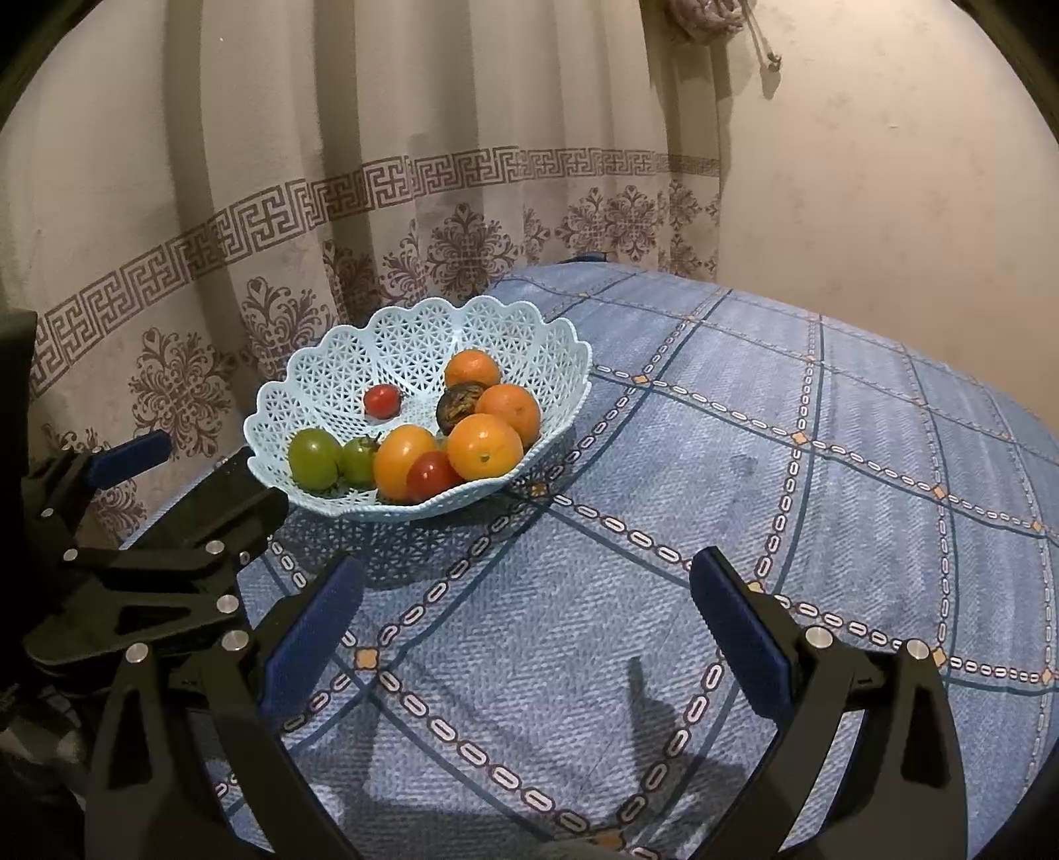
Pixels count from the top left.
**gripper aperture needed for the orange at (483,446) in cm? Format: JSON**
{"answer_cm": 3.3}

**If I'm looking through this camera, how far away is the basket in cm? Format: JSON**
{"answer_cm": 31.2}

